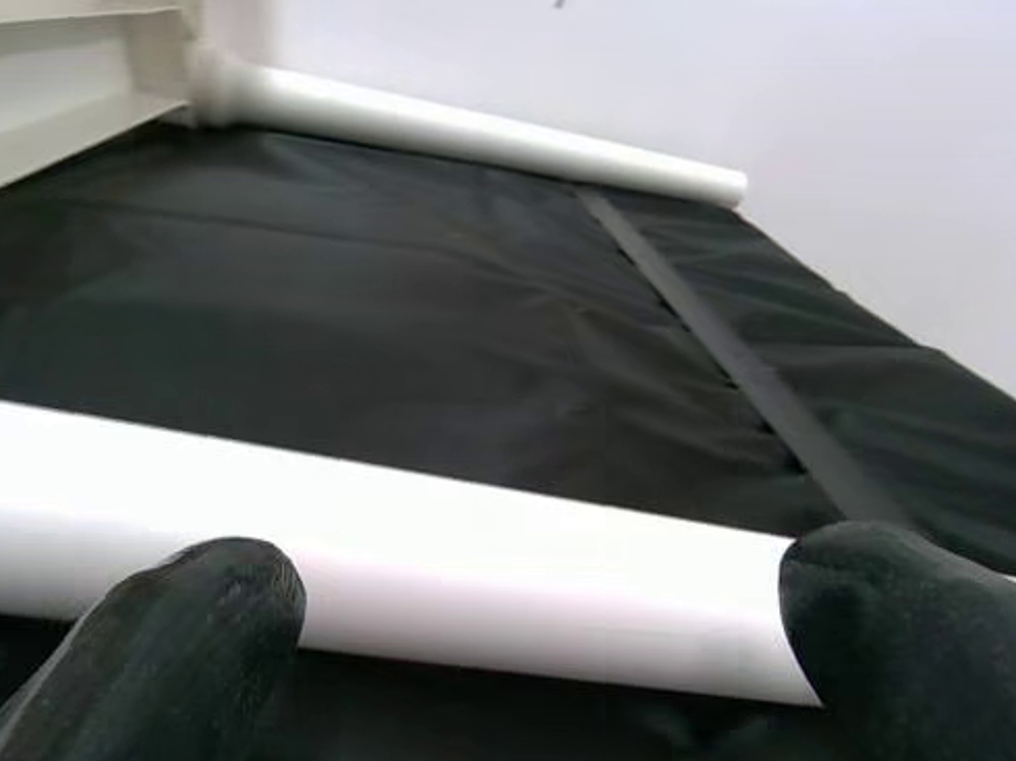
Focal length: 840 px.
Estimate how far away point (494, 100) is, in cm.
55.5
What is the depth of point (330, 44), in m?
0.53
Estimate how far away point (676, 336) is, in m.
0.31
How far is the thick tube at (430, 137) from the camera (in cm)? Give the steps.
Physical size ~ 34.1 cm
Endpoints: (192, 81), (699, 200)
Size in pixels = sqrt((699 - 192)**2 + (200 - 81)**2) = 521 px
Depth = focal length * physical size / size in pixels = 840 * 34.1 / 521 = 55.0 cm
